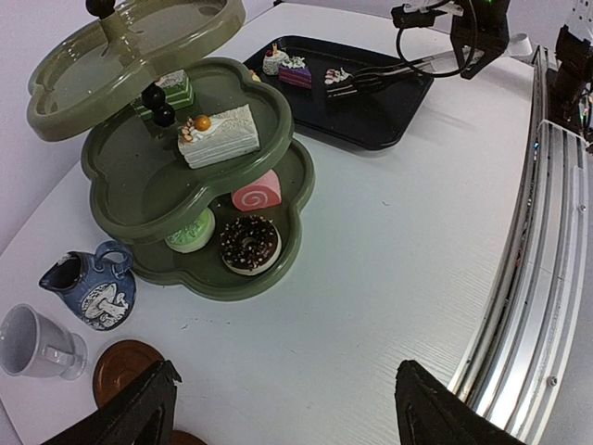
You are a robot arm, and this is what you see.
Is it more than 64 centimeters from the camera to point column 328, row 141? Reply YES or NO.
NO
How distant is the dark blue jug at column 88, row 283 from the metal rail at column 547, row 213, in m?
0.567 meters
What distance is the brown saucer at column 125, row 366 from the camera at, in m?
0.303 meters
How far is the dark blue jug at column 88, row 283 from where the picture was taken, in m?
0.296 meters
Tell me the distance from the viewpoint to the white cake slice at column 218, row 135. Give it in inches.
9.8 inches
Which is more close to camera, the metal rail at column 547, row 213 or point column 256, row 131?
Point column 256, row 131
